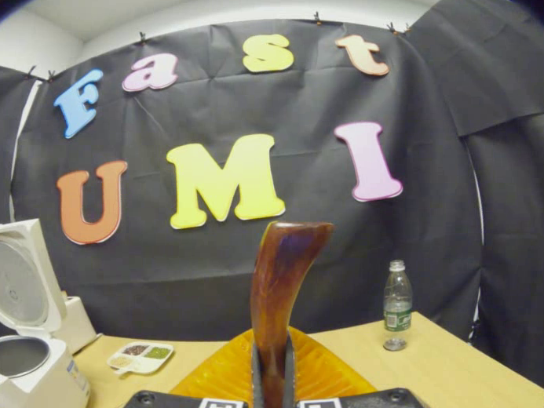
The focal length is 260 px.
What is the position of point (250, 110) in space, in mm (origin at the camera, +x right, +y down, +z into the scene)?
(-70, -366, 808)

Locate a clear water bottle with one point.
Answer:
[396,306]

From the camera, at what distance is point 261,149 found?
2.588 ft

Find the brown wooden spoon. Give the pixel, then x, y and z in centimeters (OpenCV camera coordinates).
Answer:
(279,289), at (0.3, 3.8, 9.4)

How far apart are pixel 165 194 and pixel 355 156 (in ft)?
2.024

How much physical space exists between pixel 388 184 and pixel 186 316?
2.595 ft

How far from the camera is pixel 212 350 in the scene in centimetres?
52.7

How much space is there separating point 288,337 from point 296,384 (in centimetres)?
3.8

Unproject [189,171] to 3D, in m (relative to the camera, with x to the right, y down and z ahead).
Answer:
(-0.259, -0.122, 0.766)

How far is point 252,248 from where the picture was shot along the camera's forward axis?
0.727 meters

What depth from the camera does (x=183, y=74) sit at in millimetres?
800

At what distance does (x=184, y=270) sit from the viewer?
703mm

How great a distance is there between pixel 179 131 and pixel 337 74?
2.053ft

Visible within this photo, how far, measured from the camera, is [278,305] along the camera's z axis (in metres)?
0.095

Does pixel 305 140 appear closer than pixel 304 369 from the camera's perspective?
No

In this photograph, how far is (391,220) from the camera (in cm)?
75.1

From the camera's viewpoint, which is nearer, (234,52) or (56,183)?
(56,183)

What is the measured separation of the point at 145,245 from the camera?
28.00 inches

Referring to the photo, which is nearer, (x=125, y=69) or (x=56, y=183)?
(x=56, y=183)
